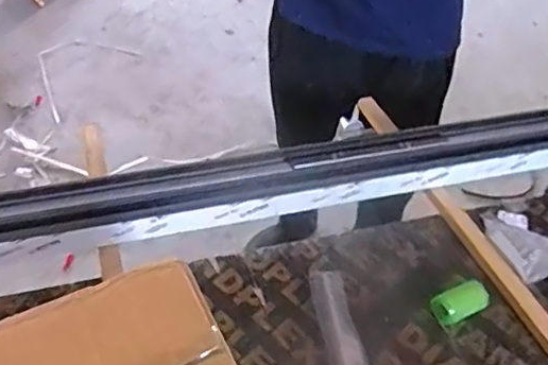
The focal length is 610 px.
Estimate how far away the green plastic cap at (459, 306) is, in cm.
74.8
